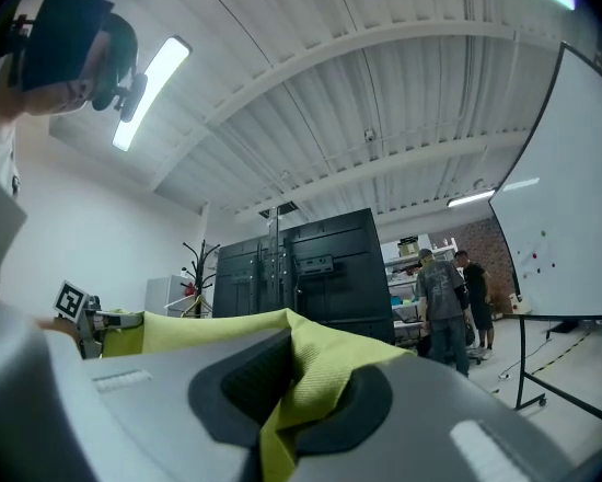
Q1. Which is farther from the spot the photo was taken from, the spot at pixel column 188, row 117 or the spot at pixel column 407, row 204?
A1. spot at pixel column 407, row 204

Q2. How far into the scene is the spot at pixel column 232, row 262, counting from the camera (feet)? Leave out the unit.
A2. 3.9

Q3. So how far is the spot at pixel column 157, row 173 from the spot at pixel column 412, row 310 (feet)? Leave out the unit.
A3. 15.7

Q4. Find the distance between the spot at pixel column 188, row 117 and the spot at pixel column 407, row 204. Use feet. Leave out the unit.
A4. 12.5

